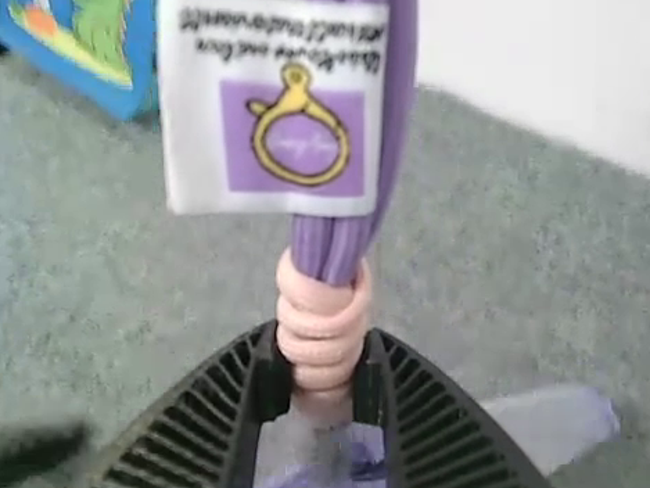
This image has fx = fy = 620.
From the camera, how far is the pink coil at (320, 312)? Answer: 10.3 centimetres
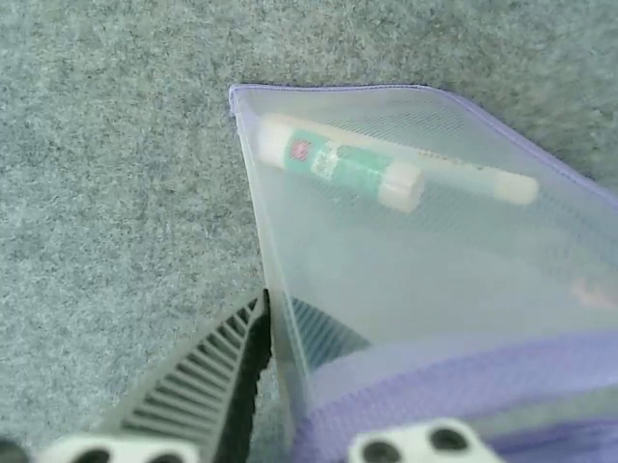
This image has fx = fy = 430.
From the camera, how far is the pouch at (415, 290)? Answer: 16.5 centimetres
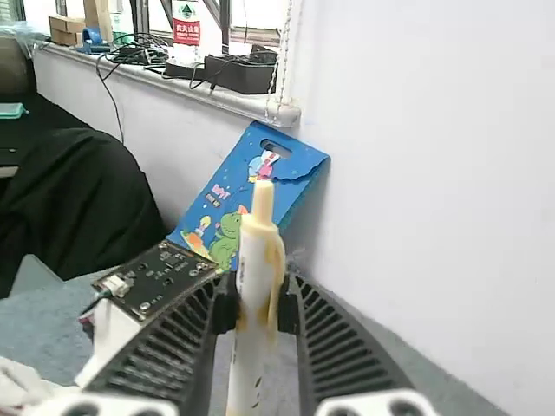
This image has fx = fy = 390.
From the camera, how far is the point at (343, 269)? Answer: 63.8 centimetres
